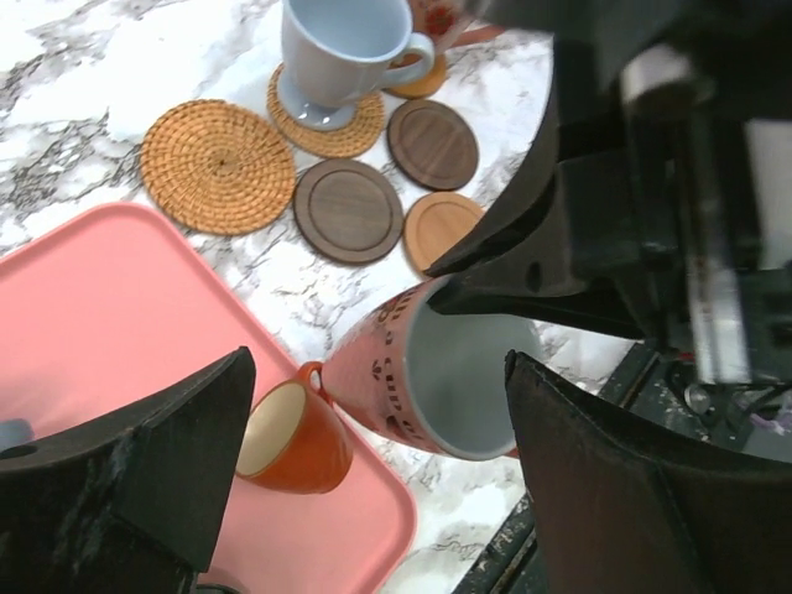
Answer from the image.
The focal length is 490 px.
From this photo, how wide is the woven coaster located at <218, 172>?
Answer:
Approximately 0.107 meters
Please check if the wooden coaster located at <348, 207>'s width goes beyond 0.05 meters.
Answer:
Yes
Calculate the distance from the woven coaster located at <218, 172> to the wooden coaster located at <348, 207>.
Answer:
Approximately 0.098 meters
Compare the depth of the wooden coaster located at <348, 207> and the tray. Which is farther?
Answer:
The wooden coaster
